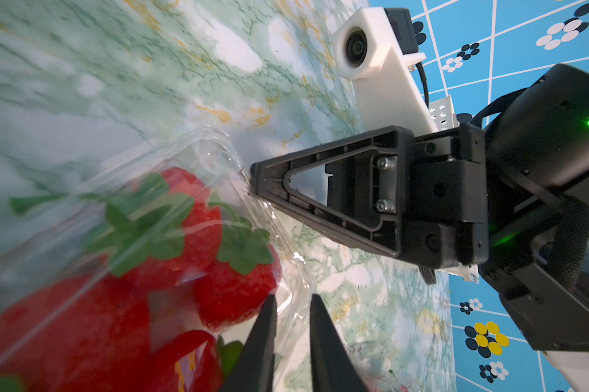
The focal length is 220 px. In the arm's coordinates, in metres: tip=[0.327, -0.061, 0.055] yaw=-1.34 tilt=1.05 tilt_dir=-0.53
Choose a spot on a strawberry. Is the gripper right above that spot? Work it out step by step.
Strawberry: pixel (111, 344)
Going straight down, the gripper lands at: (223, 289)
Offset right in the picture ≈ -0.054 m
Offset up in the picture ≈ -0.004 m
Picture right, in the arm's axes = (cos(yaw), sin(yaw)) = (cos(-1.34), sin(-1.34)) = (0.229, -0.973)
Picture up, in the arm's axes = (-sin(yaw), cos(yaw)) = (0.973, 0.229)
Move = offset right × picture right + offset up × picture up = -0.054 × (0.229, -0.973) + (-0.004) × (0.973, 0.229) = (-0.016, 0.052) m
Target = tip + move = (0.327, -0.061) + (-0.016, 0.052) = (0.311, -0.009) m
Distance to move = √((-0.016)² + 0.052²) = 0.054 m
Lined up (within 0.02 m)? 0.054 ≥ 0.02, so no
